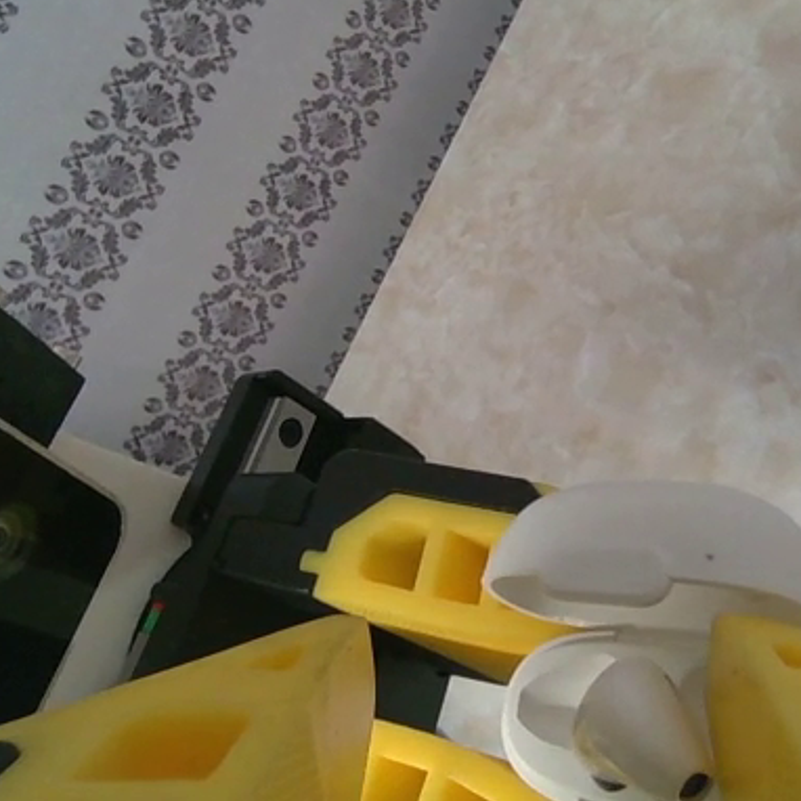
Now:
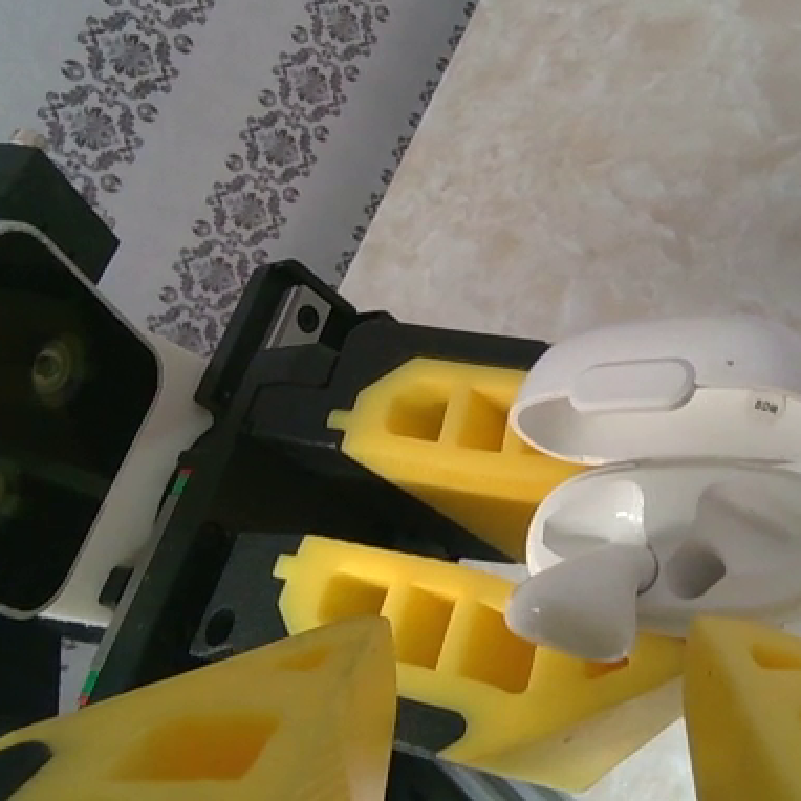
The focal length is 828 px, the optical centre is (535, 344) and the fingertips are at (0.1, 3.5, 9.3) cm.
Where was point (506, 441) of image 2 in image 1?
[483, 596]
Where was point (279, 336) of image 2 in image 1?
[259, 455]
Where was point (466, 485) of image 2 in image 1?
[443, 633]
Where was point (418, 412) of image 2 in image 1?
[395, 549]
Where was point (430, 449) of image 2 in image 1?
[405, 599]
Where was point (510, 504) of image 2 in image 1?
[491, 651]
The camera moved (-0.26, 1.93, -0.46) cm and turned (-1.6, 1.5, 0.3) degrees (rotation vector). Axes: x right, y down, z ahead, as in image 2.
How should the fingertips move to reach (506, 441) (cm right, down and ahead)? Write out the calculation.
Match in image 1: (483, 596)
Lens distortion: small
With the camera's turn undone = (483, 596) rotated by (1.6, -1.5, -0.3) degrees = (463, 572)
Parallax in y = 572 − 441 = 131 px
Pixels from centre = 572 − 344 = 228 px
Depth = (focal length × move down − pixels from centre × move ahead) ÷ parallax = (828 × 1.93 − 228 × (-0.46)) ÷ 131 = (1598.04 − (-104.88)) ÷ 131 = 1702.92 ÷ 131 = 13.0 cm
Right of the camera = (x − centre x) × depth ÷ focal length = (506 − 535) × 13.0 ÷ 828 = -0.5 cm
Down from the camera = (y − centre y) × depth ÷ focal length = (441 − 344) × 13.0 ÷ 828 = 1.5 cm
From the fingertips = (right, down, depth) − fingertips = (-0.5, 1.5, 13.0) − (0.1, 3.5, 9.3) = (-0.6, -2.0, 3.7) cm
If I closed now, would that point be between the fingertips? no
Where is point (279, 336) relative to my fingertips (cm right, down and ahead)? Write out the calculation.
Match in image 1: (259, 455)
Lens distortion: small
With the camera's turn undone = (259, 455) rotated by (1.6, -1.5, -0.3) degrees = (236, 434)
Parallax in y = 434 − 336 = 98 px
Pixels from centre = 434 − 344 = 90 px
Depth = (focal length × move down − pixels from centre × move ahead) ÷ parallax = (828 × 1.93 − 90 × (-0.46)) ÷ 98 = (1598.04 − (-41.4)) ÷ 98 = 1639.44 ÷ 98 = 16.7 cm
Right of the camera = (x − centre x) × depth ÷ focal length = (279 − 535) × 16.7 ÷ 828 = -5.2 cm
Down from the camera = (y − centre y) × depth ÷ focal length = (336 − 344) × 16.7 ÷ 828 = -0.2 cm
From the fingertips = (right, down, depth) − fingertips = (-5.2, -0.2, 16.7) − (0.1, 3.5, 9.3) = (-5.3, -3.7, 7.4) cm
If I closed now, would that point be between the fingertips? no
